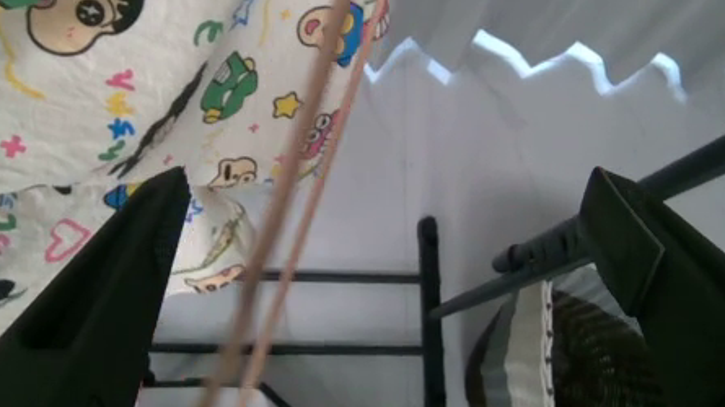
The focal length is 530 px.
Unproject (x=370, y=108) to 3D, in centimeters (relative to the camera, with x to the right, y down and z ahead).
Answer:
(1.9, -21.0, 116.4)

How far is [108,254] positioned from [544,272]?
52.3 centimetres

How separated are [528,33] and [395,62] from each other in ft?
0.950

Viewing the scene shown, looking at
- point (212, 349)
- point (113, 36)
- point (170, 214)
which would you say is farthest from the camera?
point (212, 349)

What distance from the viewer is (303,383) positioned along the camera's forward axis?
1037mm

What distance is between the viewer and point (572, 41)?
1145mm

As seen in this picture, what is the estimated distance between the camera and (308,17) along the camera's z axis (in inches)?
13.66

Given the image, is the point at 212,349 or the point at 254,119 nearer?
the point at 254,119

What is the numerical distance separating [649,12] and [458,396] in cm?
84.0

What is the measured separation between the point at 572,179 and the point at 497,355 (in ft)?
1.653

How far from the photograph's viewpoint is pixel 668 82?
1.229 m

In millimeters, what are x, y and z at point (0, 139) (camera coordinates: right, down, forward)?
(-142, -25, 202)

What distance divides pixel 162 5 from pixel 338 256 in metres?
0.873

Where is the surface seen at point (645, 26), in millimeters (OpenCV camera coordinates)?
(573, -357, 1071)

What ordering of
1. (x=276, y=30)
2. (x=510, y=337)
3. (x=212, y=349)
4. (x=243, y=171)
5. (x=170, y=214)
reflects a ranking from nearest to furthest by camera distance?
(x=170, y=214)
(x=276, y=30)
(x=243, y=171)
(x=510, y=337)
(x=212, y=349)

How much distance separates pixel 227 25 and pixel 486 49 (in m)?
1.005

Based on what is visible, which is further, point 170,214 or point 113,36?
point 113,36

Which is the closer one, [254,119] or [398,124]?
[254,119]

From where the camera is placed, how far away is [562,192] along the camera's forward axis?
1.148 m

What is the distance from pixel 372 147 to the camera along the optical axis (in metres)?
1.147

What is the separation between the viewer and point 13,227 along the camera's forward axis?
227 mm

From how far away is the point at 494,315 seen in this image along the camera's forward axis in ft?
3.452

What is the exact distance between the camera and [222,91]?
348mm
